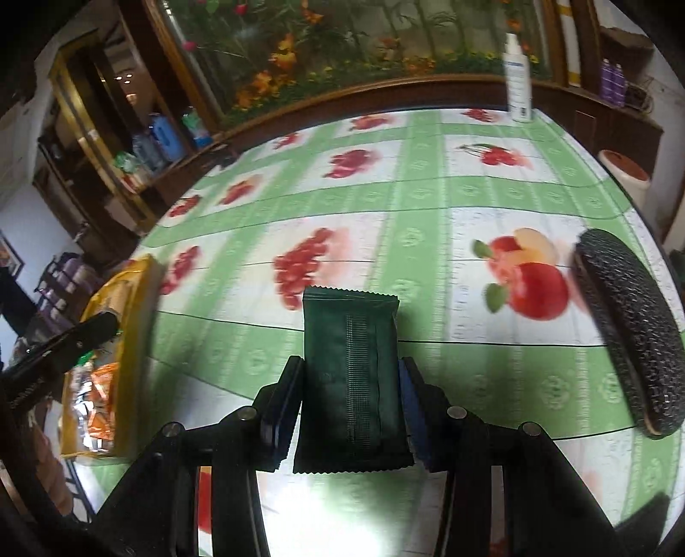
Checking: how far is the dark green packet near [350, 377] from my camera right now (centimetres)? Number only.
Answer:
11.2
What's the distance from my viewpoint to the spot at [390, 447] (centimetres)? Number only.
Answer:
9.5
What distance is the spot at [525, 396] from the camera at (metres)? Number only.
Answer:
0.116
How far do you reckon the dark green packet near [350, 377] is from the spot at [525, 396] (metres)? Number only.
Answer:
0.101
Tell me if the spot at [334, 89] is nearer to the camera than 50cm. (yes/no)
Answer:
No.
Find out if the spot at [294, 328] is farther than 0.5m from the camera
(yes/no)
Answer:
No.
